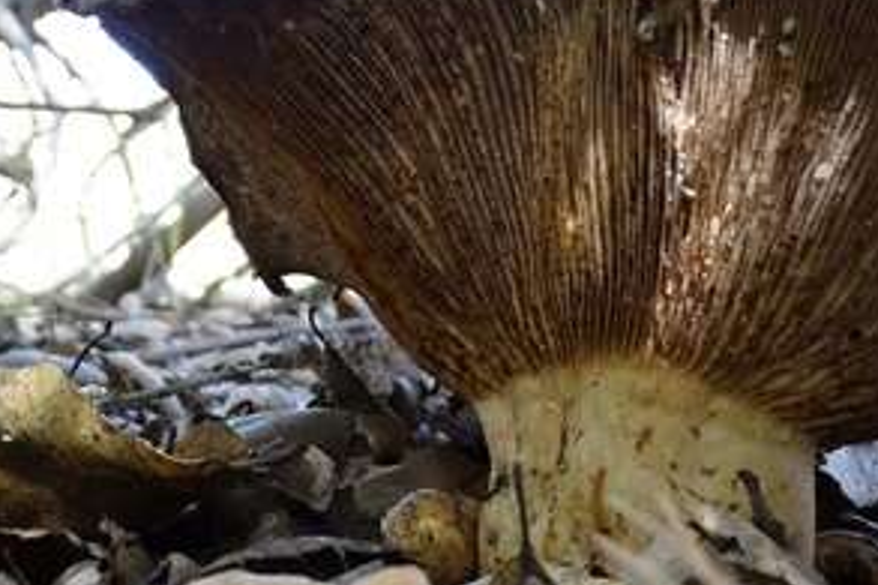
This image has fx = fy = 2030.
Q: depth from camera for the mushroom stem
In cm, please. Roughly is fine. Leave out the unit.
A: 26
